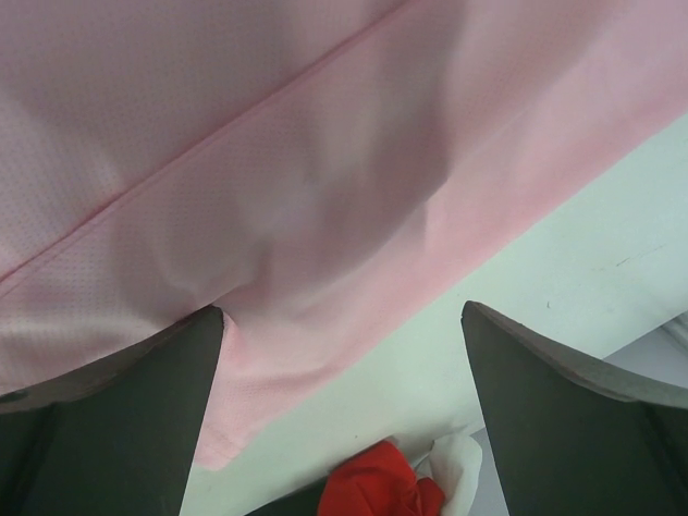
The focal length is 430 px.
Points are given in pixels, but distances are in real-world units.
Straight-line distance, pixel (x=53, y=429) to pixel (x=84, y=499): 0.02m.
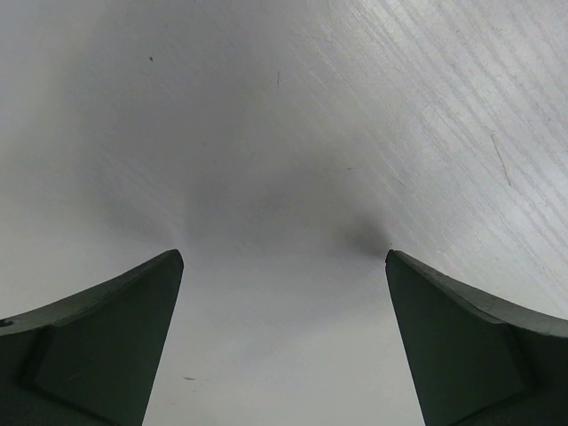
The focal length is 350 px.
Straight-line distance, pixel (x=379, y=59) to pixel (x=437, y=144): 0.04m.
